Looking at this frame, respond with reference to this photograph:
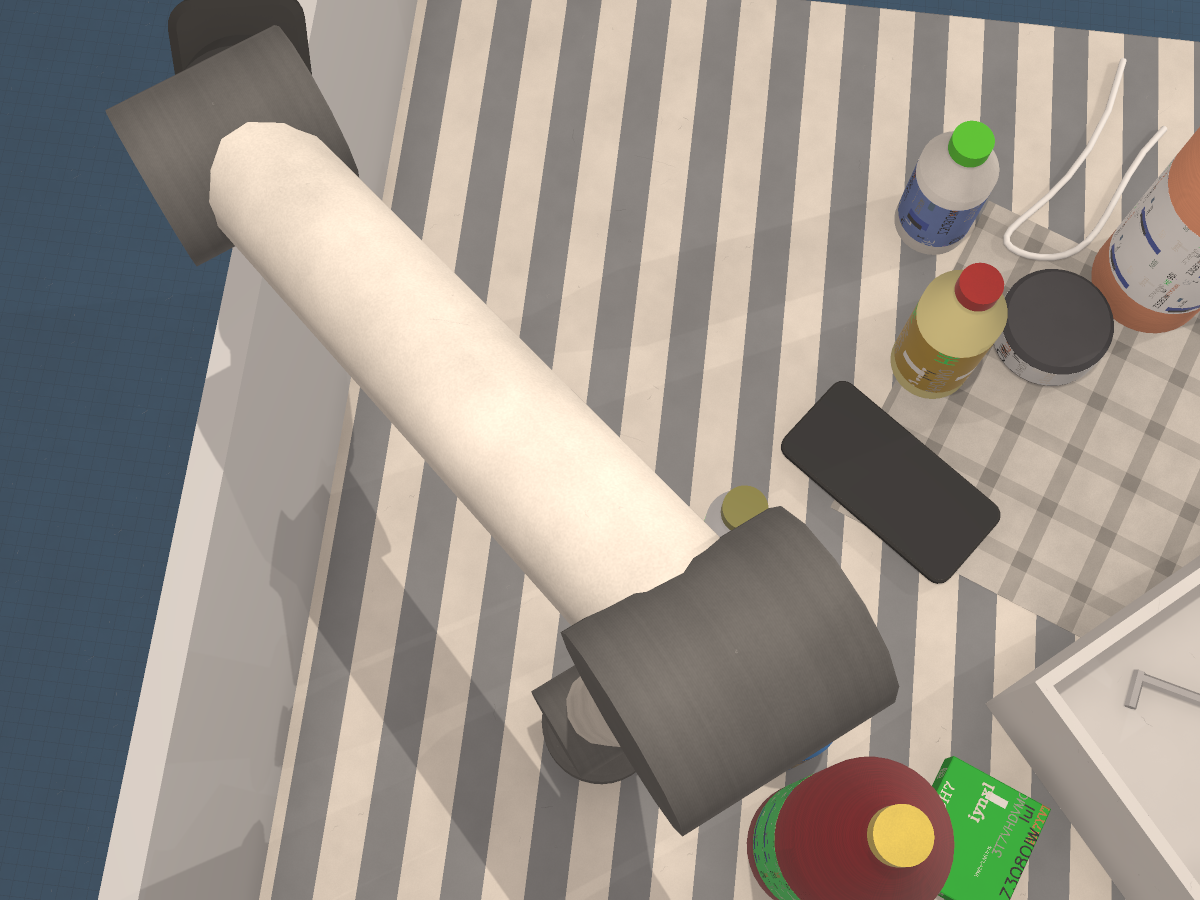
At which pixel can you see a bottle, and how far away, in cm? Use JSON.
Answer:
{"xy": [950, 331], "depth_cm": 98.5}

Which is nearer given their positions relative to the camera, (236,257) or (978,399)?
(236,257)

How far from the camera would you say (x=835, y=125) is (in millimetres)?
1160

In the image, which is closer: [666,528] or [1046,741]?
[666,528]

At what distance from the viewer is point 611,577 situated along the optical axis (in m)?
0.386

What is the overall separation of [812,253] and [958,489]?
0.715 ft

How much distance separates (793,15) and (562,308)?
323mm

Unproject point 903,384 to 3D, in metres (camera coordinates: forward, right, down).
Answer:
(1.092, 0.231, -0.050)

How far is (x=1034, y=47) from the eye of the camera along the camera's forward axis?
118.2 centimetres

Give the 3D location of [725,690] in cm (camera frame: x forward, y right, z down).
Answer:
(35.8, 3.1, 6.0)

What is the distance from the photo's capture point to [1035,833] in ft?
3.203

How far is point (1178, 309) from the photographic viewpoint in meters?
1.063

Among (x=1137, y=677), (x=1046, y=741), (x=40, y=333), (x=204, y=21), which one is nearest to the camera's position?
(x=204, y=21)

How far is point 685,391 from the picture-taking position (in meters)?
1.094

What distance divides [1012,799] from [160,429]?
45.85 inches

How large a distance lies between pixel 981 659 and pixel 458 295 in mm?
700

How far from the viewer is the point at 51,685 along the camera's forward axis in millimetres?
1674

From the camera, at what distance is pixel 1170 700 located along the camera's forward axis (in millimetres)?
1027
